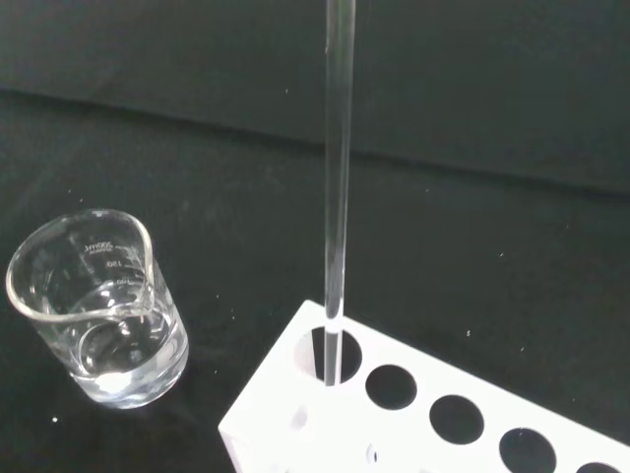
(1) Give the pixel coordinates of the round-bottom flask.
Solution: no round-bottom flask visible
(2) Estimate depth: the white test tube rack @ (413,419).
Solution: approximately 239 millimeters
